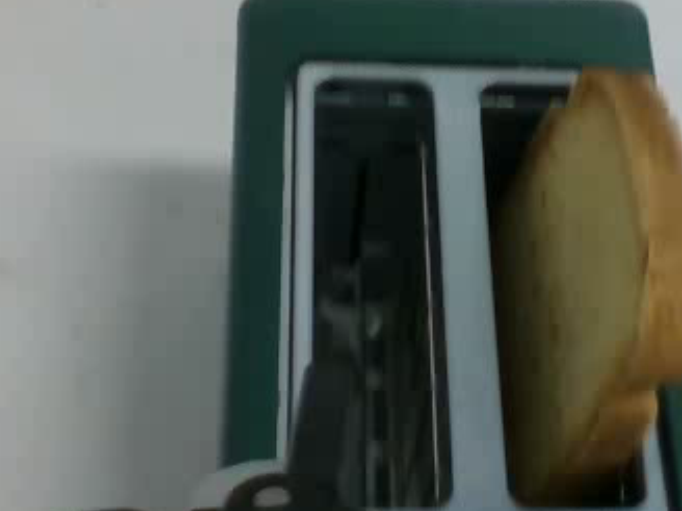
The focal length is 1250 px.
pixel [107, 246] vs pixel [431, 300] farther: Pixel [107, 246]
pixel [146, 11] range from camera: 0.592 m
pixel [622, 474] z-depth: 0.332 m
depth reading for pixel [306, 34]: 0.388 m
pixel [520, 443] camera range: 0.371 m
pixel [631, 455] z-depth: 0.327 m
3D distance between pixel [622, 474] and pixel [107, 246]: 0.274 m
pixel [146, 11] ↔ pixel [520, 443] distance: 0.313 m
